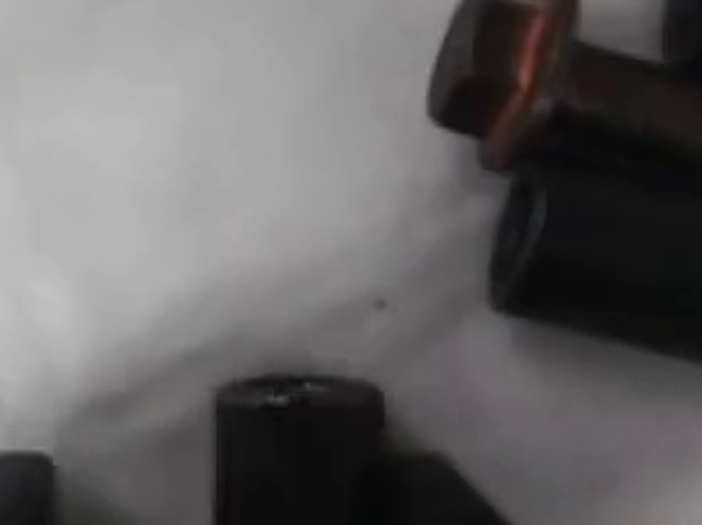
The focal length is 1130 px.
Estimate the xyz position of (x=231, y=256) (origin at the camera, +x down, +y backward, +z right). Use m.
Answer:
(-0.001, -0.128, -0.013)

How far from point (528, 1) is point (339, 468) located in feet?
0.179

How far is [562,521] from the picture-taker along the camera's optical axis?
131mm

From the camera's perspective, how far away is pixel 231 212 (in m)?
0.128

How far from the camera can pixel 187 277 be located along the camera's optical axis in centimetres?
12.8

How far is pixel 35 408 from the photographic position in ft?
0.418

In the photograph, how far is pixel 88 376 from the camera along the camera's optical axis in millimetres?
128

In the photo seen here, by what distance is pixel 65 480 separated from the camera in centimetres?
12.7

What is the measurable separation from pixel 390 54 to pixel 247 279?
30 millimetres

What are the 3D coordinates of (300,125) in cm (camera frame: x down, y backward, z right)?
(-1.5, -12.8, -0.6)

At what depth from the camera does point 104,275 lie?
12.7 cm

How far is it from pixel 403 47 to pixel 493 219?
0.022 meters

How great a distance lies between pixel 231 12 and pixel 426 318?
4.1 centimetres

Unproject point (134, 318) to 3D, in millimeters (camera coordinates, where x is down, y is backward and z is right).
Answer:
(6, -128, -25)

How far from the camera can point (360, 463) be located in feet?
0.372

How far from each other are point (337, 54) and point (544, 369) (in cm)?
4.2

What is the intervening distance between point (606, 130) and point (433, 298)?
27mm

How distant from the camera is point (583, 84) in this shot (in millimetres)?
114
